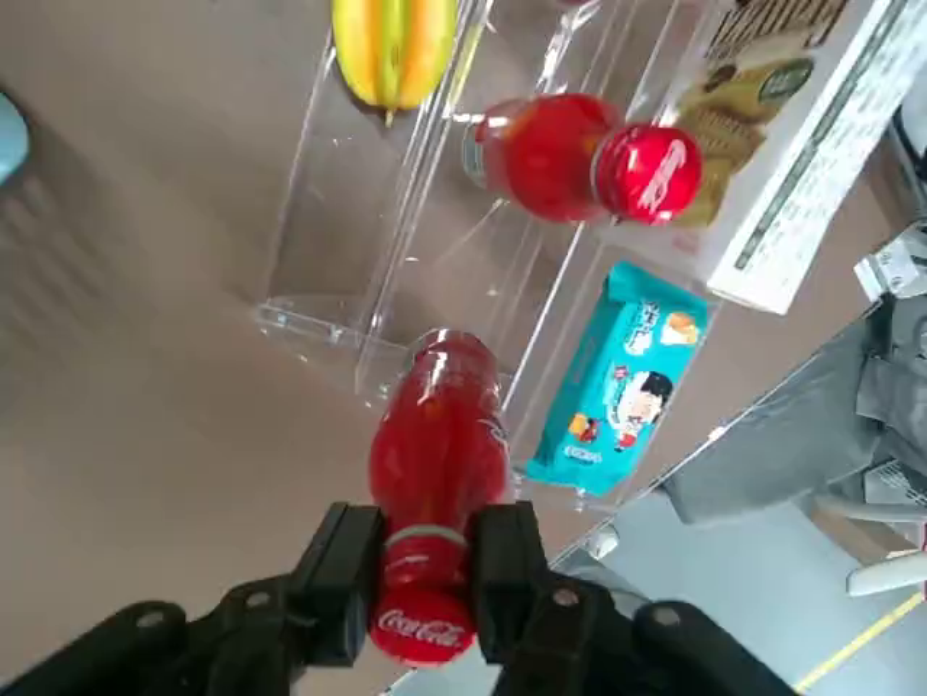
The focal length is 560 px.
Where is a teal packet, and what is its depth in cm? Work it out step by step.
Pixel: (616, 384)
Edges: (574, 488), (666, 281)
Size in the image = sqrt((666 - 574)^2 + (488 - 281)^2) = 227 px
Real size: about 11.6 cm
Depth = focal length * real size / size in the image = 560 * 11.6 / 227 = 28.6 cm
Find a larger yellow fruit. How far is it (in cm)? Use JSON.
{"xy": [391, 44], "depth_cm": 30.7}
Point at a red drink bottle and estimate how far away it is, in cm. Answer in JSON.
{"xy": [439, 442], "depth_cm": 15.5}
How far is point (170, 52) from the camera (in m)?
0.343
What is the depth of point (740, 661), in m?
0.085
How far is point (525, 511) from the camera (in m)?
0.133
